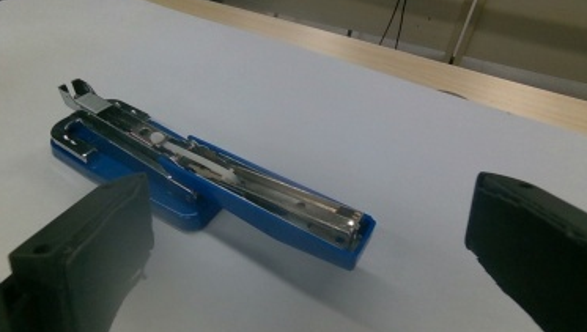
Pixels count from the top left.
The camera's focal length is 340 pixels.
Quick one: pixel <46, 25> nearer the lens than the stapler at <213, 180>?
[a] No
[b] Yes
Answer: a
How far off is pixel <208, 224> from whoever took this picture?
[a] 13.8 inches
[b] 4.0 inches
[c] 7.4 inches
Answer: c
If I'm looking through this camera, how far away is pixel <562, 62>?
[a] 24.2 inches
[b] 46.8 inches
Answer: b
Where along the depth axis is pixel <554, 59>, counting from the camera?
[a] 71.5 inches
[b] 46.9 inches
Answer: b
